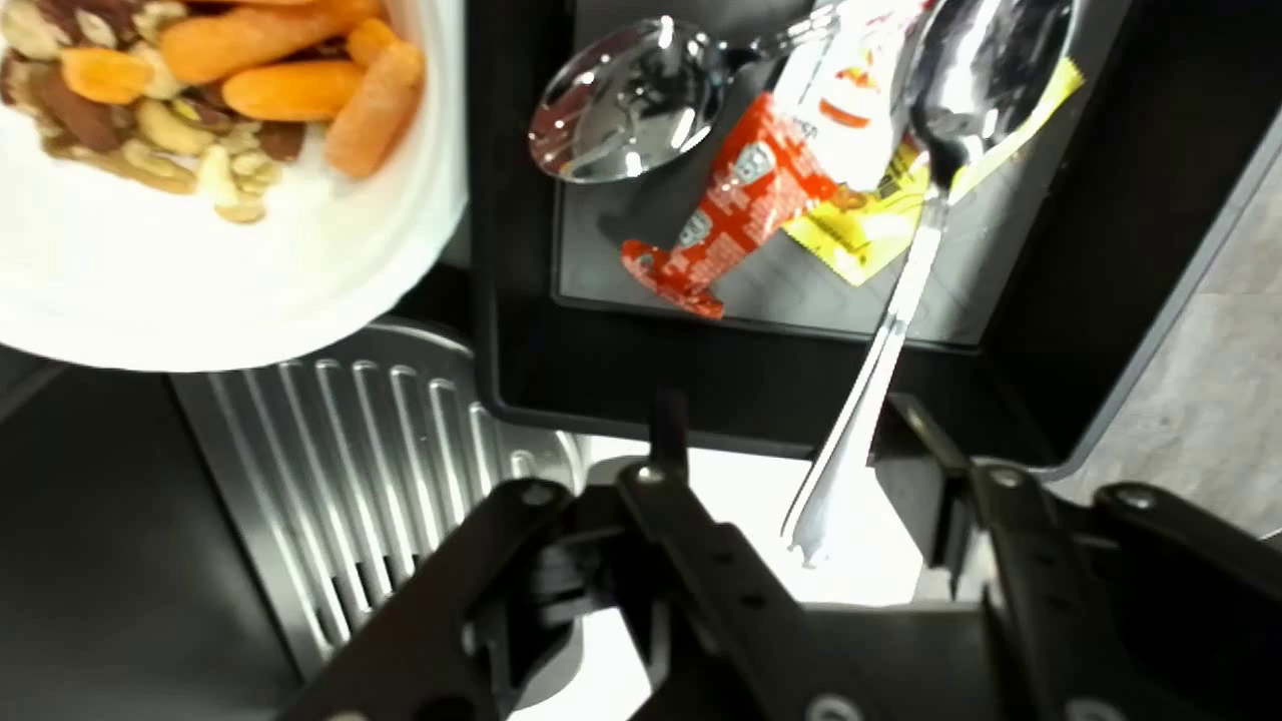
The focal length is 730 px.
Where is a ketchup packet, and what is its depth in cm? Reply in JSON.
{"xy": [767, 183], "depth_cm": 19.0}
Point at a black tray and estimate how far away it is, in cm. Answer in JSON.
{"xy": [1150, 183], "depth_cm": 17.8}
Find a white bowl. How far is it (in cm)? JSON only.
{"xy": [148, 286], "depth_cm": 19.0}
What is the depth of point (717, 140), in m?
0.20
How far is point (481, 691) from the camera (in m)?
0.08
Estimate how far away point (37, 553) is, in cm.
17.8
